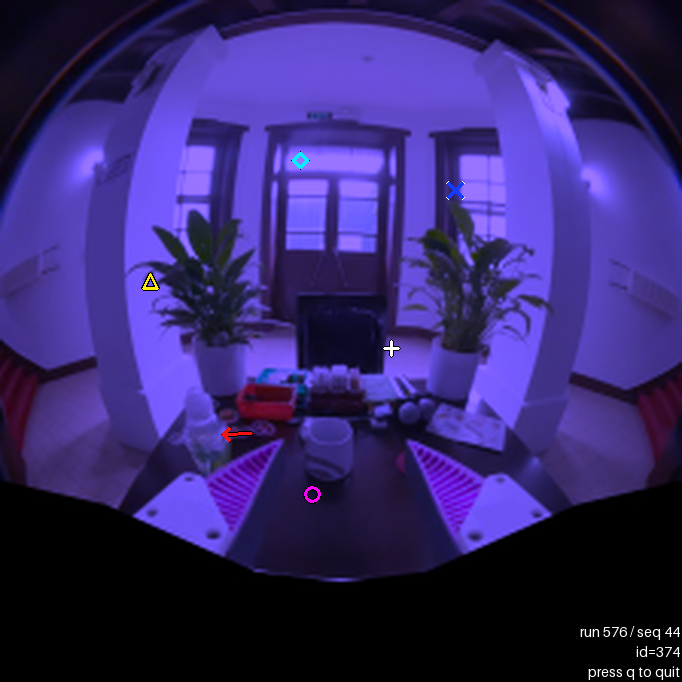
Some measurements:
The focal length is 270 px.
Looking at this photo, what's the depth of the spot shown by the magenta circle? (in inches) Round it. 17 inches
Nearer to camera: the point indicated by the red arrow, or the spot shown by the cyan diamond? The point indicated by the red arrow
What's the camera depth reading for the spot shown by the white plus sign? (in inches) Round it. 130 inches
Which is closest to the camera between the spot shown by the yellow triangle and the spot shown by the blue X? The spot shown by the yellow triangle
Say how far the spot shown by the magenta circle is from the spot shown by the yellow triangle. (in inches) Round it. 53 inches
